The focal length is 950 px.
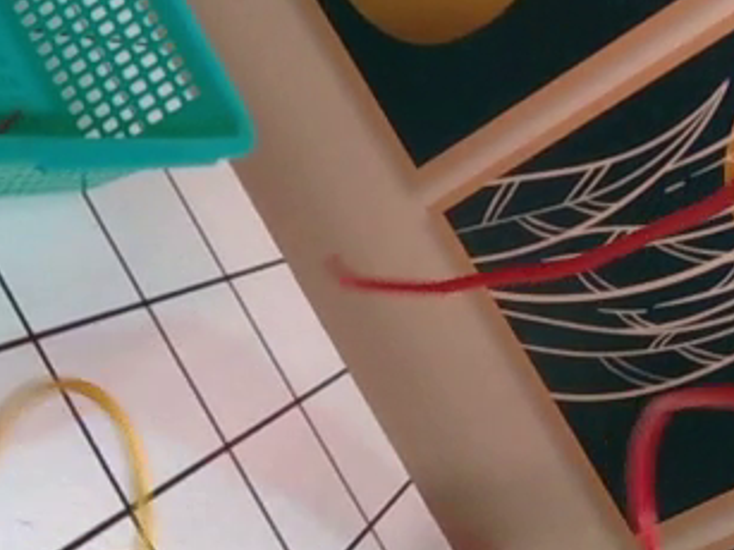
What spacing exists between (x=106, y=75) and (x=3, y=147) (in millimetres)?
222

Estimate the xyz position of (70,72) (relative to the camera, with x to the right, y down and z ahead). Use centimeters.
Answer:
(-18.2, -12.5, 58.9)

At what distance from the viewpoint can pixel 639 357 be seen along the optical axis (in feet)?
2.444

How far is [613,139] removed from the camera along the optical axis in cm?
73.0

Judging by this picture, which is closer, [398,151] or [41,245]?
[41,245]

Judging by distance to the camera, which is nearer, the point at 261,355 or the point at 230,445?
the point at 230,445

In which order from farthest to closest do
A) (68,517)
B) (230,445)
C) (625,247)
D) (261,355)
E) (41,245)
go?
(625,247), (261,355), (230,445), (41,245), (68,517)

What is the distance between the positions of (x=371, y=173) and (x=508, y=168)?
0.118 metres

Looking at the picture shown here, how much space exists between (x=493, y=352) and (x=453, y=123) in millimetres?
193

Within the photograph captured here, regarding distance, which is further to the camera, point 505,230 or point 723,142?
point 505,230

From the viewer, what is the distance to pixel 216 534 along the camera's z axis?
20.76 inches

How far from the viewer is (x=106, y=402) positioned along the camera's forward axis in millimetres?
509

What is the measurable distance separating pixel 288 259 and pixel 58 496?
16.25 inches

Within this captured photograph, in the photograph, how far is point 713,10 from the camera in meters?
0.689

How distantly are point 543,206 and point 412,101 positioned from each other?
14.0cm

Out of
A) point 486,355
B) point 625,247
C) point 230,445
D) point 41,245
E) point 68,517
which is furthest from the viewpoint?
point 486,355

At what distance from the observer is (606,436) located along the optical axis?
763mm

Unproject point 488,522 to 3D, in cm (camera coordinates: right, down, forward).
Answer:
(10.5, 21.1, 80.8)

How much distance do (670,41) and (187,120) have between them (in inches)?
14.64

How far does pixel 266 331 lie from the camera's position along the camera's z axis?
0.680 metres

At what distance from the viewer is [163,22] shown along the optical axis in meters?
0.577

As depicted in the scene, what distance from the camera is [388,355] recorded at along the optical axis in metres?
0.820

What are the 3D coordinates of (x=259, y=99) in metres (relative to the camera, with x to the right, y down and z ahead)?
(-0.093, -0.154, 0.830)
